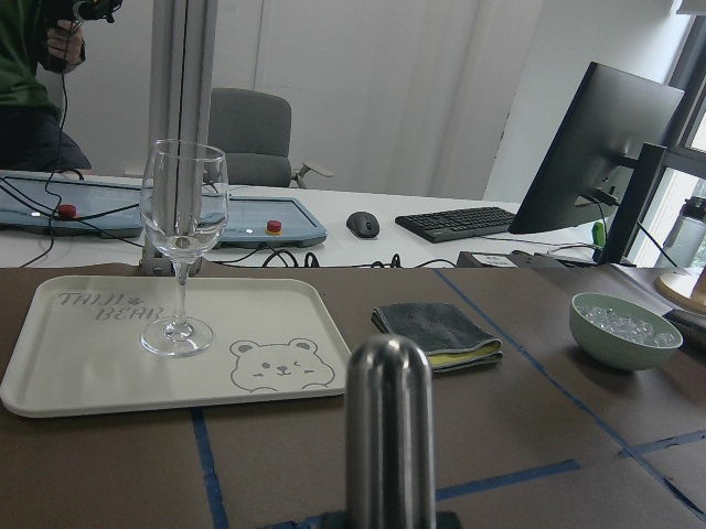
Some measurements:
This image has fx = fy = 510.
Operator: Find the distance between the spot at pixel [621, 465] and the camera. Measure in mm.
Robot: 481 millimeters
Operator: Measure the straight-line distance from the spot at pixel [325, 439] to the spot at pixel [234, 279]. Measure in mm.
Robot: 272 millimeters
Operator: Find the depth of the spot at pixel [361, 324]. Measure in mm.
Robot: 623 millimeters
